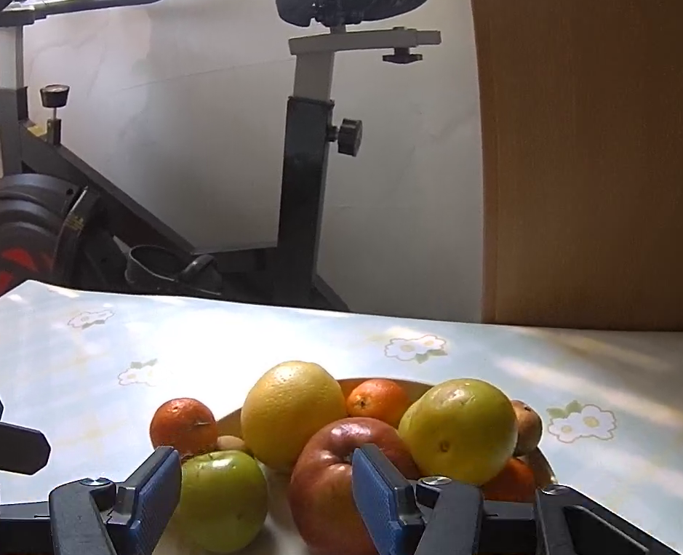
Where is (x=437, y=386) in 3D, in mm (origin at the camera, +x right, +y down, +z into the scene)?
(42, 46, 230)

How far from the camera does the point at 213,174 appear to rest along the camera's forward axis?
3.772 ft

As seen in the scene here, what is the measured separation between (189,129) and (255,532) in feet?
3.387

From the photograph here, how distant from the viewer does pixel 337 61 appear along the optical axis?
38.86 inches

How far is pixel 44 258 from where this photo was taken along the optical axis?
0.959 metres

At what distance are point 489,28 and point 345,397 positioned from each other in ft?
0.921

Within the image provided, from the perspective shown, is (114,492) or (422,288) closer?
(114,492)

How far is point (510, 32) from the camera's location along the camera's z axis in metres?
0.354

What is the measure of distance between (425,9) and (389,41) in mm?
294

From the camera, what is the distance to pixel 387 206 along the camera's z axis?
1092mm

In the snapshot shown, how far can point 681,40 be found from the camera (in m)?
0.317

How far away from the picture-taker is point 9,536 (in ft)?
0.235

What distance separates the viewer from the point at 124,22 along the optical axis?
103.6cm

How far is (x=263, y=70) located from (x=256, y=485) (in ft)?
3.116

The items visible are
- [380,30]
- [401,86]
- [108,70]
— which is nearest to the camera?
[380,30]

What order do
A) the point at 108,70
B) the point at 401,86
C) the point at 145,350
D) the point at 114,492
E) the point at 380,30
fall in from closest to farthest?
the point at 114,492, the point at 145,350, the point at 380,30, the point at 401,86, the point at 108,70

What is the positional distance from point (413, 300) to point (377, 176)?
0.277 m

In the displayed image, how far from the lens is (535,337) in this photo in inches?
15.52

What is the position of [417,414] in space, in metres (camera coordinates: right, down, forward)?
(0.033, 0.057, 0.223)

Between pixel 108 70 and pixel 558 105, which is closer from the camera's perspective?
pixel 558 105

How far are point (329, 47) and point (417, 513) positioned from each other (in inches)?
27.77

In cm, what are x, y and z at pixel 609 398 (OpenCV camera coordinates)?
(17.8, 7.4, 31.8)

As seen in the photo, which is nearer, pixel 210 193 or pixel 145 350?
pixel 145 350
